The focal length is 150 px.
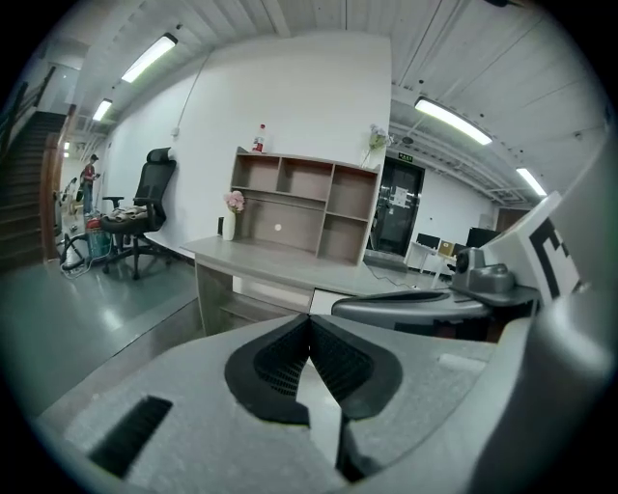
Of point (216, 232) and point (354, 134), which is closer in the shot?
point (354, 134)

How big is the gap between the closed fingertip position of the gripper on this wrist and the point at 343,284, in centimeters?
50.2

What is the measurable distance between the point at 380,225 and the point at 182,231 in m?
3.811

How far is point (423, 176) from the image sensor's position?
9.613ft

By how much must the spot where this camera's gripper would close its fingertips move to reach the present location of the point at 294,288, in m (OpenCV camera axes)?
(-0.075, 0.144, 0.488)

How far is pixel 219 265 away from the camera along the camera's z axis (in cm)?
62.1

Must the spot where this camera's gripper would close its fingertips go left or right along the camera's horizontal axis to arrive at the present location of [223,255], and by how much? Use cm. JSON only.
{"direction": "left", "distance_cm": 42.7}

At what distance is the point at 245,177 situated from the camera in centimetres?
92.9

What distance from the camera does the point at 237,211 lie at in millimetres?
817

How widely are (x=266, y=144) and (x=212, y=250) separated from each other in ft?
2.586

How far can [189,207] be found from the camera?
1080 millimetres

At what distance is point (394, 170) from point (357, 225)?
330.7 cm

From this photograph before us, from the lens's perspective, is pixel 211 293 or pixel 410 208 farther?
pixel 410 208

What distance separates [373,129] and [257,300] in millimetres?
1332

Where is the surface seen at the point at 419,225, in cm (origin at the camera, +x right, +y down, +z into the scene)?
(279.4, -43.9, 319.1)

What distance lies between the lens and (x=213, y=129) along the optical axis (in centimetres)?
90.9

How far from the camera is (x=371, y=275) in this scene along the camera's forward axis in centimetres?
72.3

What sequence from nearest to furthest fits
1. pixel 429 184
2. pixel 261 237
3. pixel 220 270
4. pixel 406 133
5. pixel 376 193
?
pixel 220 270 < pixel 376 193 < pixel 261 237 < pixel 406 133 < pixel 429 184

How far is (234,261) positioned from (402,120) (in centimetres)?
315.1

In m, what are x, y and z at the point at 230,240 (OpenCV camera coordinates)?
(-0.510, -0.011, 0.869)

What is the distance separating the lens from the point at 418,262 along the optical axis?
3354 mm

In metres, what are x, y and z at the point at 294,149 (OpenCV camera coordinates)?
(-0.098, -0.624, 0.872)

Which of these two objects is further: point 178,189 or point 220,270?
point 178,189

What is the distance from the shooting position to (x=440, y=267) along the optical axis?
2211 mm

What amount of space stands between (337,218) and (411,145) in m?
3.287

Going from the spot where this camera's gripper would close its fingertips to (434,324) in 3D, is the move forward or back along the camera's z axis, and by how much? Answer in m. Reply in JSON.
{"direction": "back", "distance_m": 0.046}

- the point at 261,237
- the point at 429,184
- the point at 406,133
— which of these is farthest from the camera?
the point at 429,184
